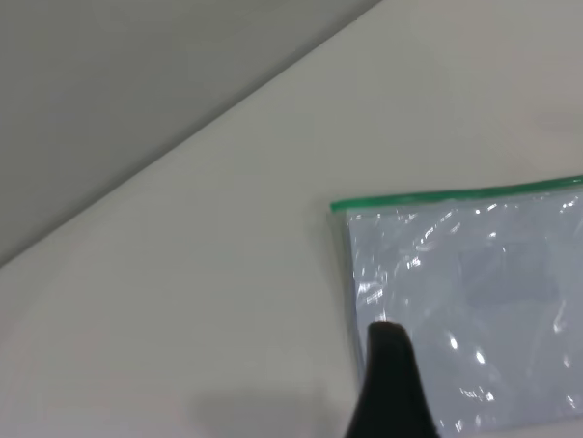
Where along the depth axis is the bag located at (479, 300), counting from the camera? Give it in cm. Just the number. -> 58.3
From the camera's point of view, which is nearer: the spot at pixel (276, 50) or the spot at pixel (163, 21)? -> spot at pixel (163, 21)
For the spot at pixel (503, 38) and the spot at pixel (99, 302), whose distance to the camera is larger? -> spot at pixel (503, 38)
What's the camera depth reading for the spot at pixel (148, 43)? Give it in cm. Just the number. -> 48.9
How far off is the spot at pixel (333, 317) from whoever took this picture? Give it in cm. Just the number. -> 57.1
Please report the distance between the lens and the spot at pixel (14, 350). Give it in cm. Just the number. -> 56.5
